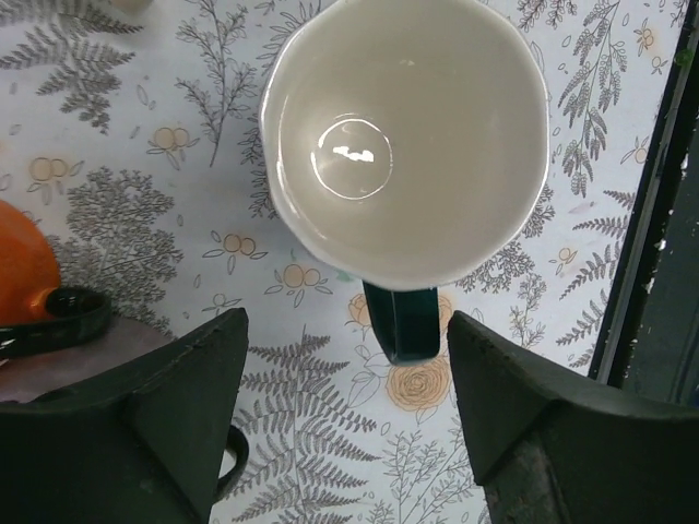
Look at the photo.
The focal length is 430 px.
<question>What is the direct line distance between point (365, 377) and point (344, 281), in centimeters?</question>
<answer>Best guess: 6.0 cm.</answer>
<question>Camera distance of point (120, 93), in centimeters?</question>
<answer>Around 20.3 cm.</answer>
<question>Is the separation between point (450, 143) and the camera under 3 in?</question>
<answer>Nope.</answer>
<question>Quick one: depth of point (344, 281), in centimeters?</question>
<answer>Depth: 23.7 cm.</answer>
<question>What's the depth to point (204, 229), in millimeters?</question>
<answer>It's roughly 221 mm from the lens.</answer>
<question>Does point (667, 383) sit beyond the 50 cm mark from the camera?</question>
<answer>Nope.</answer>
